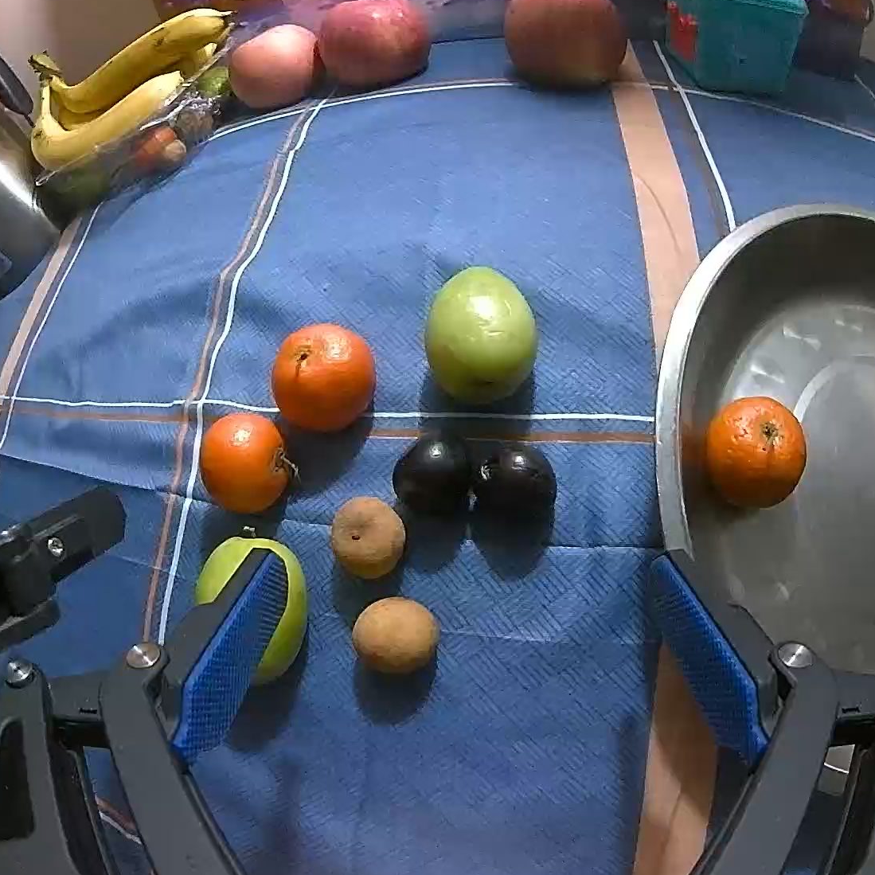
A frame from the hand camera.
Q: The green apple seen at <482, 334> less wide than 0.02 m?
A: no
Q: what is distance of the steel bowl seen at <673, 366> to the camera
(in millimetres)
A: approximately 139 mm
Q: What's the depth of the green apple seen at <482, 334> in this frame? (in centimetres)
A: approximately 15.1 cm
